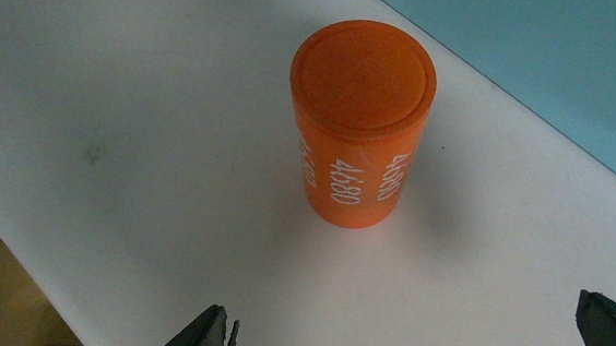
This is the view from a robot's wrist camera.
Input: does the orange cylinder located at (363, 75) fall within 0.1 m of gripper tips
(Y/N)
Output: Y
